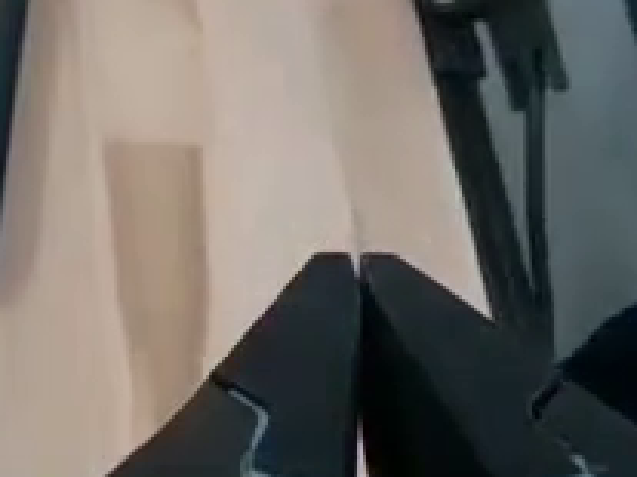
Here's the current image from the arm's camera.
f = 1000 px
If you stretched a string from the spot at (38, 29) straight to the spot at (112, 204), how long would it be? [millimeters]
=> Approximately 53 millimeters.
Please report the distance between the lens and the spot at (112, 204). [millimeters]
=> The spot at (112, 204) sits about 265 millimeters away.
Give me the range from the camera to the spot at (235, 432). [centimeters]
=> 6.7 centimeters.
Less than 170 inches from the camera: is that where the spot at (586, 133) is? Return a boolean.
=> true
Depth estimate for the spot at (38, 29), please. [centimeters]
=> About 26.7 centimeters from the camera.
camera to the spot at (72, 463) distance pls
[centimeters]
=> Somewhere near 24.0 centimeters.
